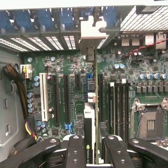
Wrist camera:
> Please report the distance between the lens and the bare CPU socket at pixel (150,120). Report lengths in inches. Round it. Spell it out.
Ten inches.
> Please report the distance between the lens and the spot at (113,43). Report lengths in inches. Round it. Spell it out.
Ten inches.
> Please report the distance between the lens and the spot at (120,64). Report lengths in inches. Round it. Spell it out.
Ten inches.
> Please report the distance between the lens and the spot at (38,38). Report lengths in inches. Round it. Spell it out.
Six inches.
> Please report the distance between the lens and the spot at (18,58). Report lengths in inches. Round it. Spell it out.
Ten inches.
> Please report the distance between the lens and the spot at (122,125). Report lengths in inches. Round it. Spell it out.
Ten inches.
